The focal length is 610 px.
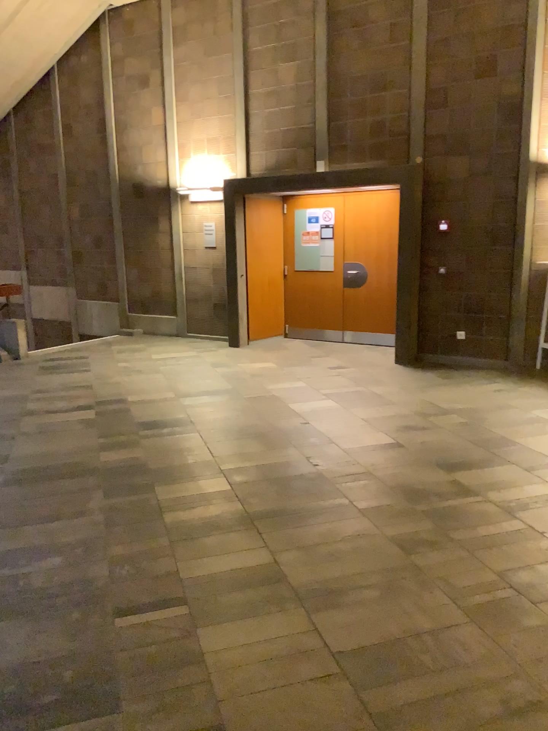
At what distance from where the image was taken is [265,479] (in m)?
3.82

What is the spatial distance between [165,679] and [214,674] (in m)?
0.17

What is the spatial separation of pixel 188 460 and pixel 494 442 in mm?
2212

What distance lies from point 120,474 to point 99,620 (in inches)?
60.5

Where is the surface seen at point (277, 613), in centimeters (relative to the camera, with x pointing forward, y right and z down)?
(246, 2, 104)

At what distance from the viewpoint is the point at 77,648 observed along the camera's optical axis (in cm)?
228

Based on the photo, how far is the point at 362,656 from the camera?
2207 mm

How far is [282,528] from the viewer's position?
3.19 meters

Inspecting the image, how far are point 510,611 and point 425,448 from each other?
1924 mm

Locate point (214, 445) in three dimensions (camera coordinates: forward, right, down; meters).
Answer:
(4.42, -0.43, 0.64)

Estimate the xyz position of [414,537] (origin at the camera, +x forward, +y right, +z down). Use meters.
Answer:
(3.07, 0.71, 0.91)

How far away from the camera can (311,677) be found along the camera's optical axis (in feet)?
6.95

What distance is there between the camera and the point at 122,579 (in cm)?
273

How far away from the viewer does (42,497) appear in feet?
11.9

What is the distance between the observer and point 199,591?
8.63 ft

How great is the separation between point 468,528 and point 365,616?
978mm

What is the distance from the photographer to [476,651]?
2229 millimetres
